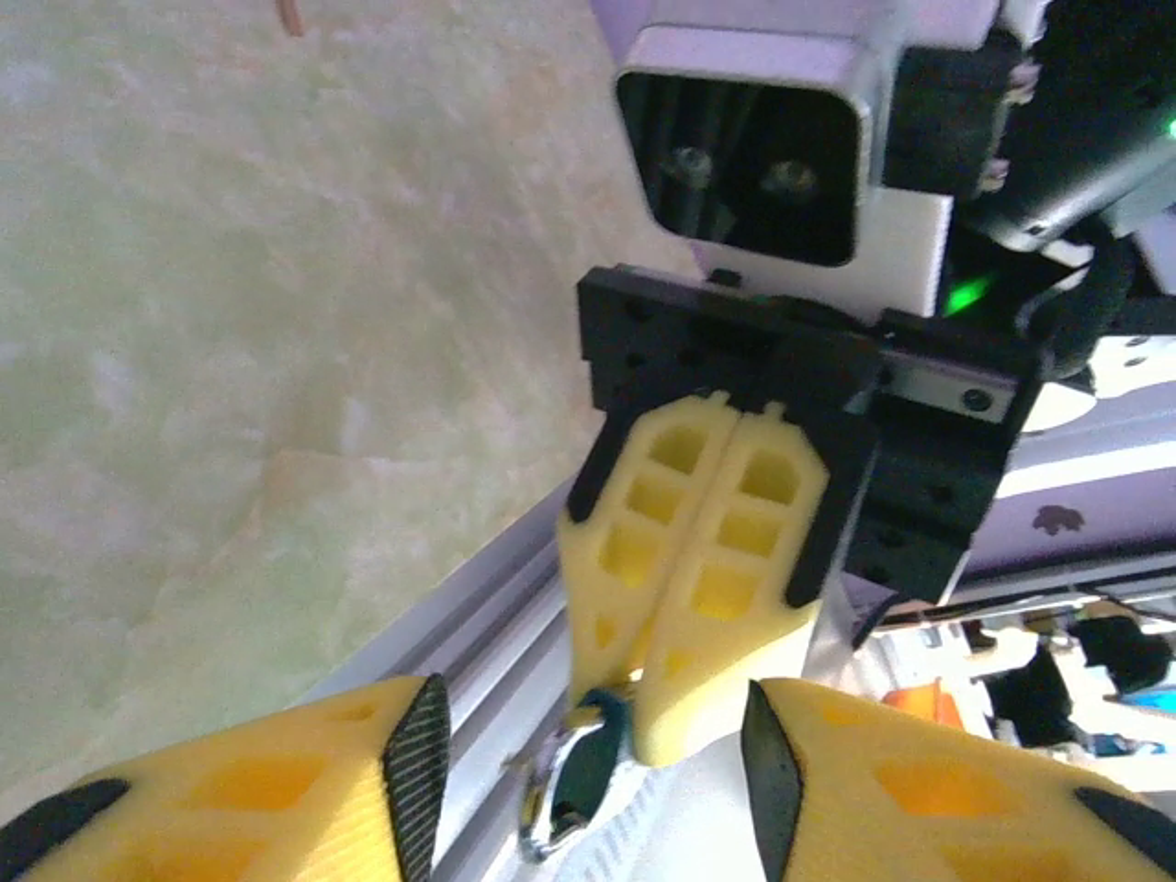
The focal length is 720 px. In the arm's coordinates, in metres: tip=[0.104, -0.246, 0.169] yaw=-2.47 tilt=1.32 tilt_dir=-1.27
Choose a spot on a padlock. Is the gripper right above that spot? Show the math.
Padlock: at (585, 781)
Where the gripper would land: (53, 778)
Offset right in the image ≈ 0.024 m
Offset up in the image ≈ -0.009 m
Image right, in the arm's axes = (cos(yaw), sin(yaw)) = (cos(-2.47), sin(-2.47)) = (-0.783, -0.622)
Image up, in the arm's axes = (-sin(yaw), cos(yaw)) = (0.622, -0.783)
Move = offset right × image right + offset up × image up = 0.024 × (-0.783, -0.622) + (-0.009) × (0.622, -0.783) = (-0.024, -0.008) m
Target = tip + move = (0.104, -0.246) + (-0.024, -0.008) = (0.080, -0.254) m
Distance to move = √((-0.024)² + (-0.008)²) = 0.025 m
Lined up (within 0.02 m)? 0.025 ≥ 0.02, so no
